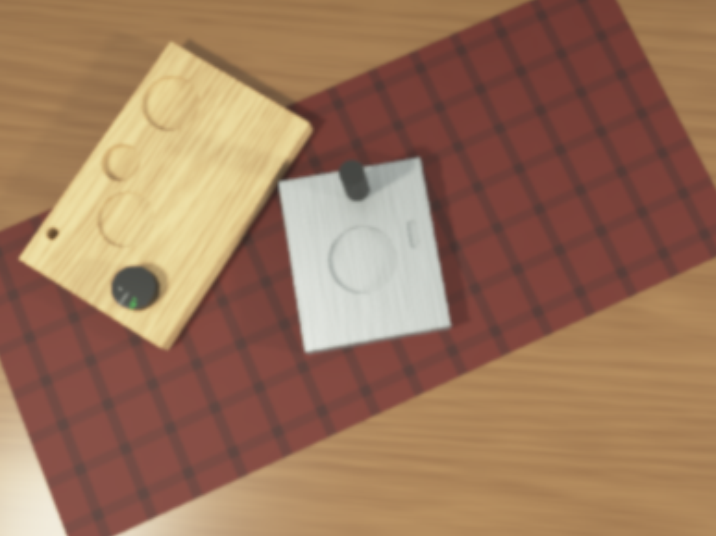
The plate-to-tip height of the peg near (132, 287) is 1.4 centimeters.
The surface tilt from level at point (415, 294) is 0°.
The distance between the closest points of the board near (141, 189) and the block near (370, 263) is 0.6 centimeters.
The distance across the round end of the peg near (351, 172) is 1.9 centimeters.
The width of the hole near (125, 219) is 4.5 centimeters.
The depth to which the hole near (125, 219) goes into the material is 0.5 centimeters.
